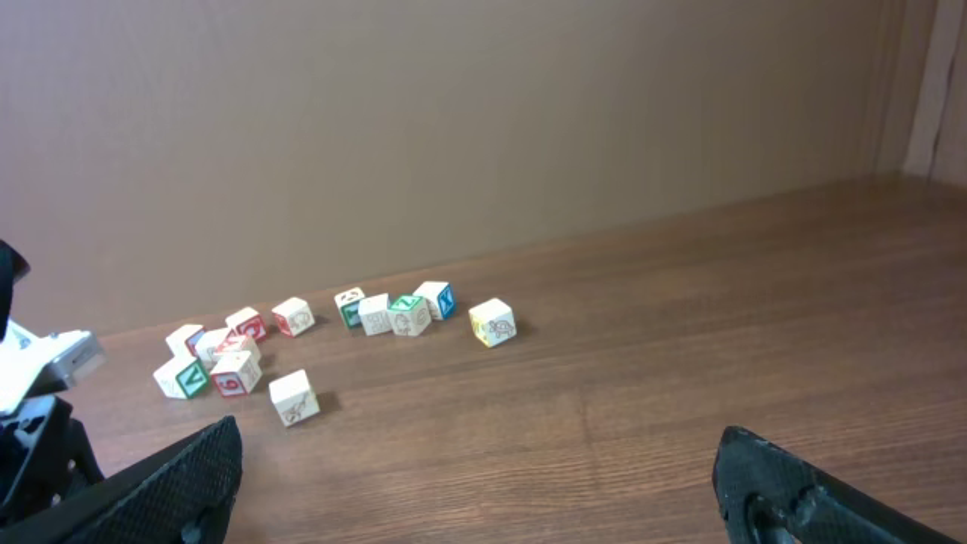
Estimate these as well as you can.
### What's the actual width across the bee cube located at [491, 315], in centimetres? Tell me briefly.
roughly 3.8 centimetres

### What is the distance between the camera and the bee cube located at [491, 315], in centimetres? Tell me briefly.
Roughly 44.6 centimetres.

